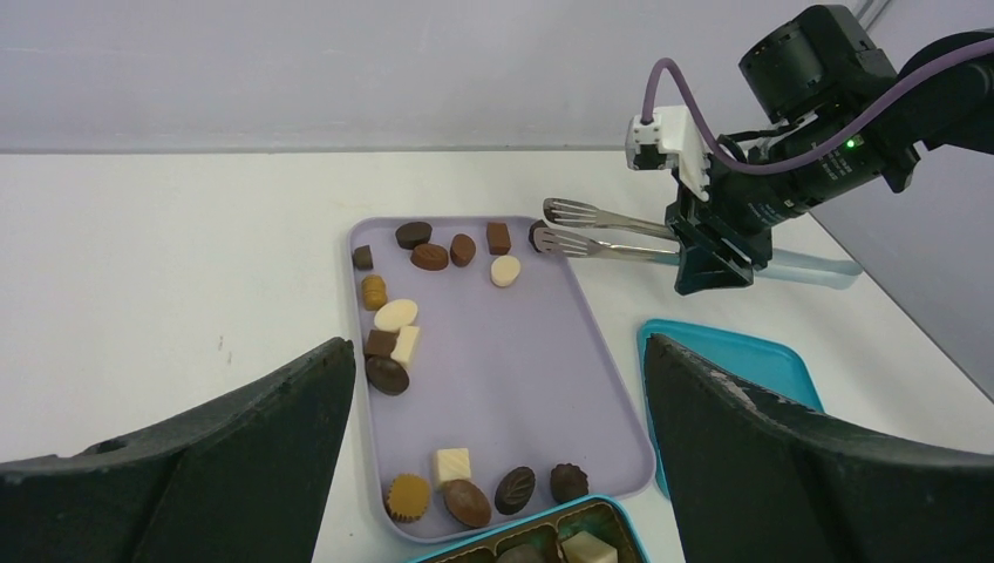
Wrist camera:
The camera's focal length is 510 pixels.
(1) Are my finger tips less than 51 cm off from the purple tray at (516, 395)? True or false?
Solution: True.
